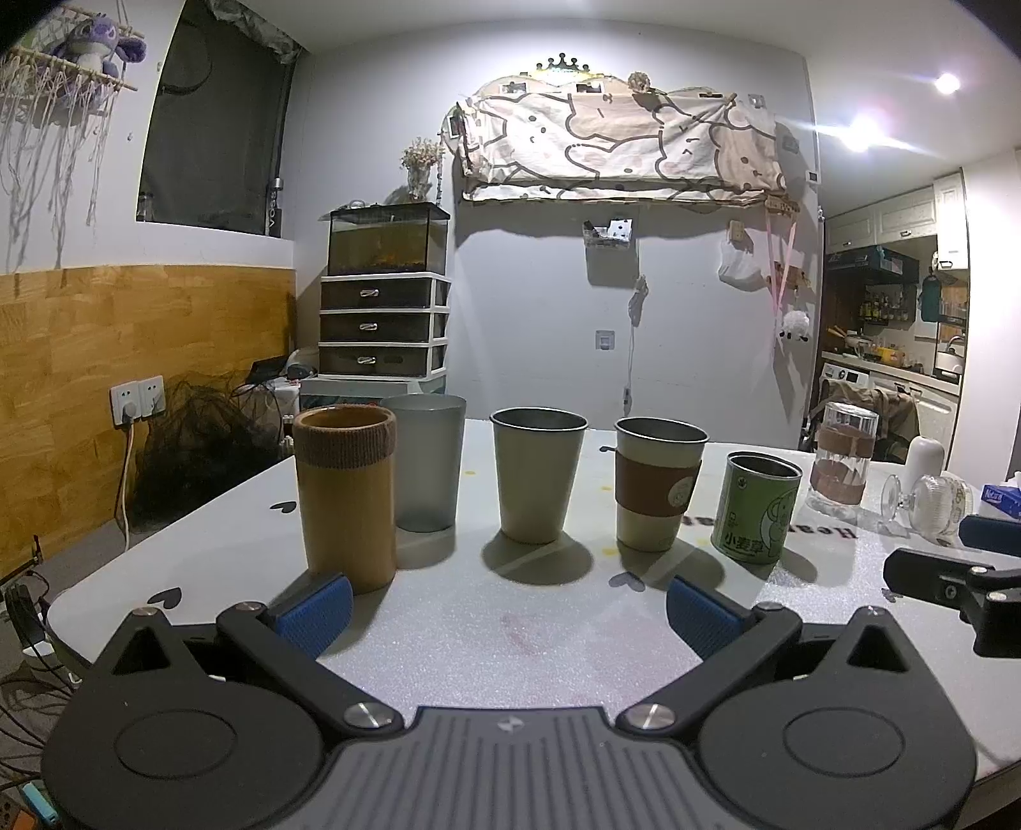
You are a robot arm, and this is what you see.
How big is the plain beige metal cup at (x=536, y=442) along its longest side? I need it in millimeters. About 112 millimetres
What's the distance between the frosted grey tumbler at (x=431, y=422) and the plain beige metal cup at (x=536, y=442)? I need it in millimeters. About 82 millimetres
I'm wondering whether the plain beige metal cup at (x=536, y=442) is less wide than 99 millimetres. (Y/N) Y
